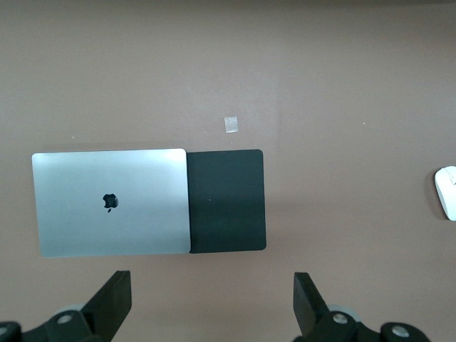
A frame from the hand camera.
Which direction, left or right, aligns the end effector with the laptop at (107, 202)? Tell me briefly. Left, that's it.
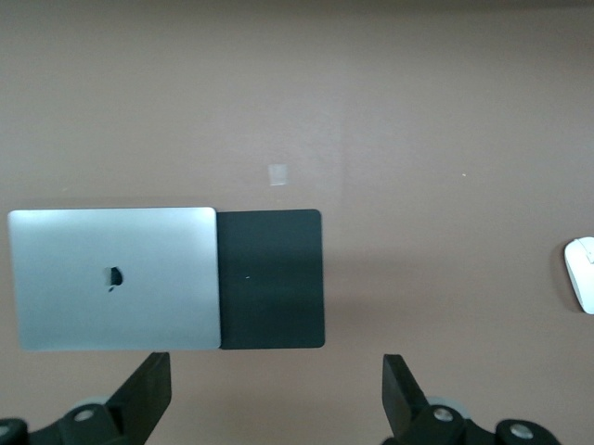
Which direction, left or right, aligns the end effector with the laptop at (109, 278)? Tell me briefly. Left, that's it.
